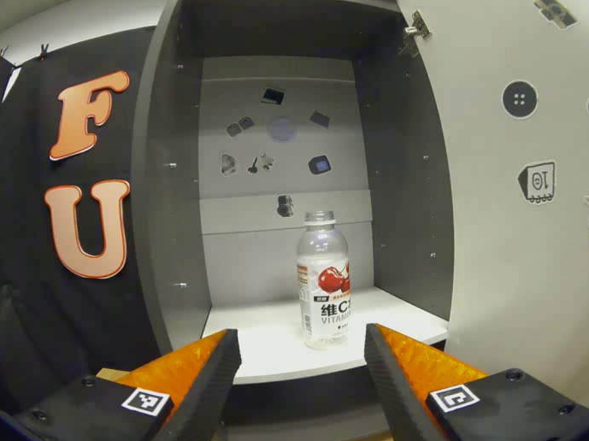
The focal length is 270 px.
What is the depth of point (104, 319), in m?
0.596
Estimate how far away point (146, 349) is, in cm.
61.6
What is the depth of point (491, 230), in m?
0.241
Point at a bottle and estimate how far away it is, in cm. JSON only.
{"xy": [321, 249], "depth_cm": 30.8}
